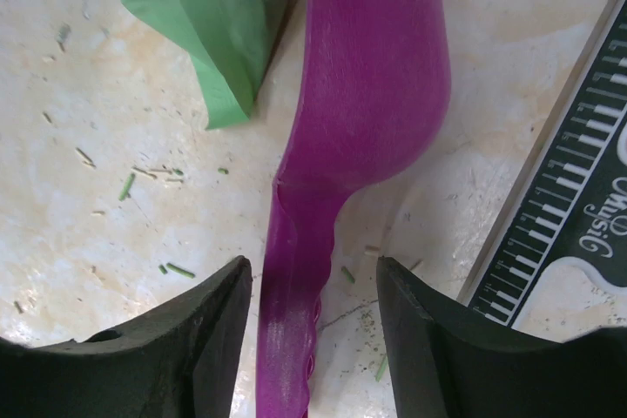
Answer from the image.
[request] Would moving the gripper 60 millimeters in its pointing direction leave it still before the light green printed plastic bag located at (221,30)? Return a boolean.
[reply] False
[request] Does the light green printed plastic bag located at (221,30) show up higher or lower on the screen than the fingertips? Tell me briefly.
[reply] In the image, the light green printed plastic bag located at (221,30) appears higher than the fingertips.
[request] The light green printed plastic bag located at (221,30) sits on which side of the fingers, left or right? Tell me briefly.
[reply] left
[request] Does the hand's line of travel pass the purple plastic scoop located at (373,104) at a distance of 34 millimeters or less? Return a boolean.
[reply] False
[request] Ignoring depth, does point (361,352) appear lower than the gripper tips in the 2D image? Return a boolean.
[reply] True.
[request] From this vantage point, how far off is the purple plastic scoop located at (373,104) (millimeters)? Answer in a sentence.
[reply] That's 96 millimeters.
